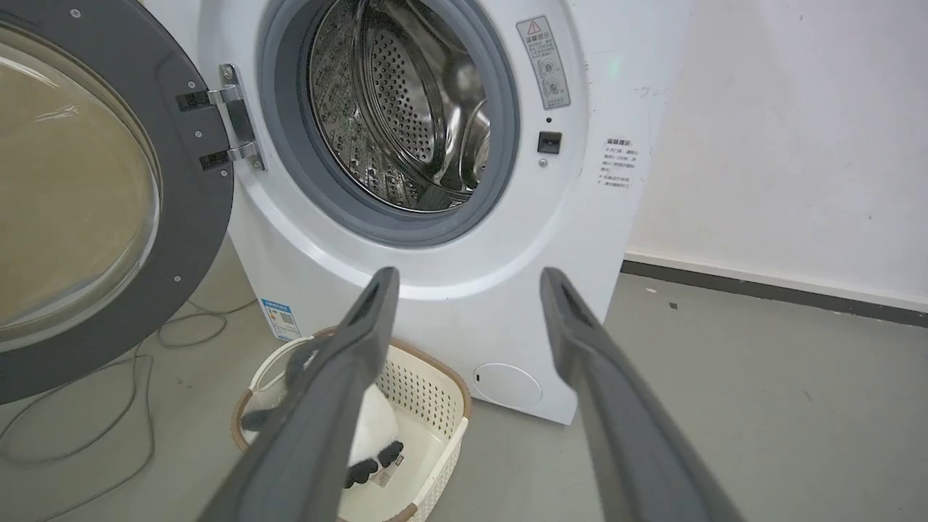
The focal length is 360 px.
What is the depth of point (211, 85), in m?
0.456
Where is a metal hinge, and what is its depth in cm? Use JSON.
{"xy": [227, 96], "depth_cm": 45.2}
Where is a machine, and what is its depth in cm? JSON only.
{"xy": [423, 133], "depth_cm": 81.6}
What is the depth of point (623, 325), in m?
0.817
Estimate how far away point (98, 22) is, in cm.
32.2
